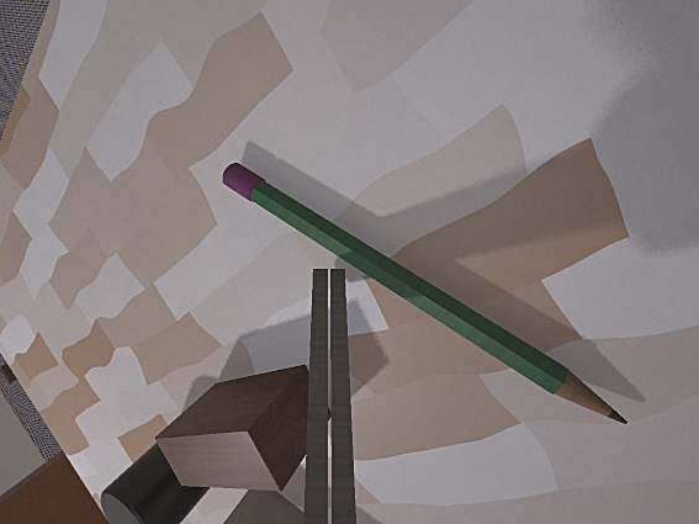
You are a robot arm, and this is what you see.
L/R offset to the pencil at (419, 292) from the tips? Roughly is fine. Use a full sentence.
For the fingers to line up with the pencil at (419, 292), the hand should shift 0.03 meters right.

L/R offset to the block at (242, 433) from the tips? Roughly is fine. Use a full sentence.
For the fingers to line up with the block at (242, 433), the hand should shift 0.03 meters left.

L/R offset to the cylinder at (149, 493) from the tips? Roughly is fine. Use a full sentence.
For the fingers to line up with the cylinder at (149, 493), the hand should shift 0.09 meters left.

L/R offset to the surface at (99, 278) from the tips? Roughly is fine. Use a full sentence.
For the fingers to line up with the surface at (99, 278), the hand should shift 0.14 meters left.

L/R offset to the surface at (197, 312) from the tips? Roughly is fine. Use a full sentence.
For the fingers to line up with the surface at (197, 312), the hand should shift 0.07 meters left.

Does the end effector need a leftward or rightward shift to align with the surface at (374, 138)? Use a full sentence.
To line up with the surface at (374, 138), the gripper must shift right.

